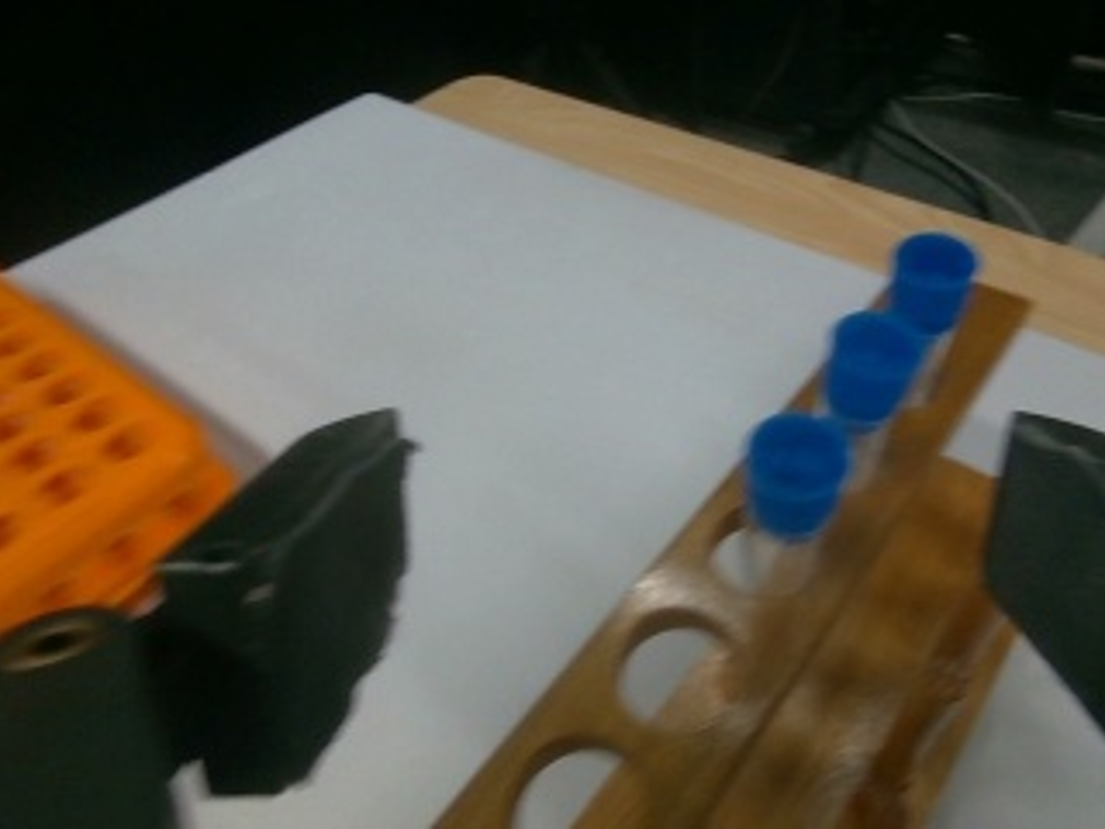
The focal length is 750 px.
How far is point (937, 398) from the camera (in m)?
0.175
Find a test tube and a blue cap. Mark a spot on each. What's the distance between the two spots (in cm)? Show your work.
Test tube: at (878, 347), depth ≈ 13.4 cm
Blue cap: at (795, 464), depth ≈ 11.8 cm
Offset across the image ≈ 2.7 cm
Depth offset = 13.4 - 11.8 = 1.6 cm
Distance = √(offset across the image² + depth offset²) = √(2.7² + 1.6²) = 3.1 cm
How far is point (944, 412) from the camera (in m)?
0.172
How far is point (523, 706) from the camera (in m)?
0.221
